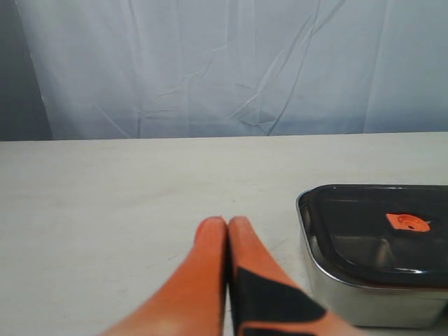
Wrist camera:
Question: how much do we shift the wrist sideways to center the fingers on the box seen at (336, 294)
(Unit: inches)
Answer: Right 3.9 in

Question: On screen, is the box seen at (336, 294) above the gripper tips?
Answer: No

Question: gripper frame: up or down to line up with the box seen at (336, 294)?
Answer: Down

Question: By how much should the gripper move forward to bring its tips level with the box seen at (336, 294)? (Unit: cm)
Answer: 14.3 cm

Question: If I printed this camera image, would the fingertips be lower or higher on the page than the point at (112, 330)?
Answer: Higher

